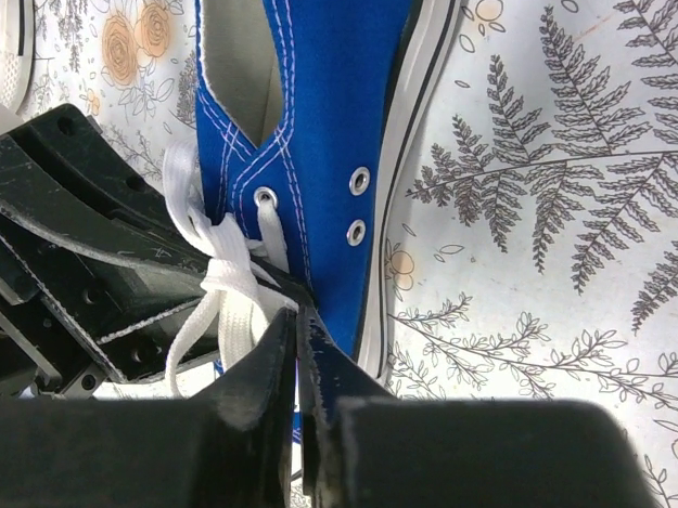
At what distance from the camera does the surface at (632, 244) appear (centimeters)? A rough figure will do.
14 centimeters.
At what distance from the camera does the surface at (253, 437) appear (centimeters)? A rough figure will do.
4 centimeters.
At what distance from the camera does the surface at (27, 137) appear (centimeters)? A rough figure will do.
15 centimeters.
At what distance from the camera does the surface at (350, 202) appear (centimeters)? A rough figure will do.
14 centimeters.
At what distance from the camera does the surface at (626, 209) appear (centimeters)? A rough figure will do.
14 centimeters.
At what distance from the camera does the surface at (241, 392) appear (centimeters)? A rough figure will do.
8 centimeters.
